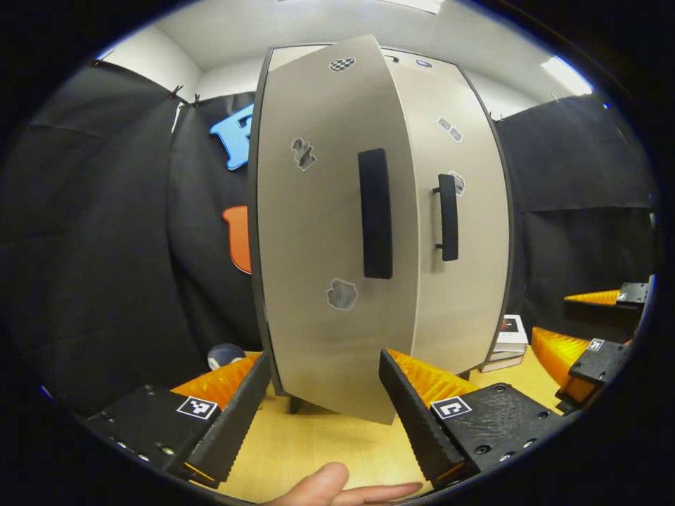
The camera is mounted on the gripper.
**Question:** Quick sanity check: the spot at pixel (194, 189) more than 20 in out from the camera?
**Answer:** Yes

**Question:** How far from the camera would you say the spot at pixel (413, 414) is? Roughly is fine. Reply in plain English.
**Answer:** Depth: 3 in.

**Question:** Please determine whether the spot at pixel (212, 397) is closer to the camera than the spot at pixel (203, 120).
**Answer:** Yes

**Question:** How far is it from the spot at pixel (176, 266) over to the spot at pixel (212, 397)? Roughly is fine. Reply in plain English.
**Answer:** The distance is about 36 in.

**Question:** What's the z-distance of the spot at pixel (197, 313) from the camera? Roughly is fine. Reply in plain English.
**Answer:** Roughly 33 in from the viewpoint.

**Question:** Measure the straight-line distance from the spot at pixel (413, 414) to the spot at pixel (197, 313). Roughly is fine. Reply in plain English.
**Answer:** About 41 in.

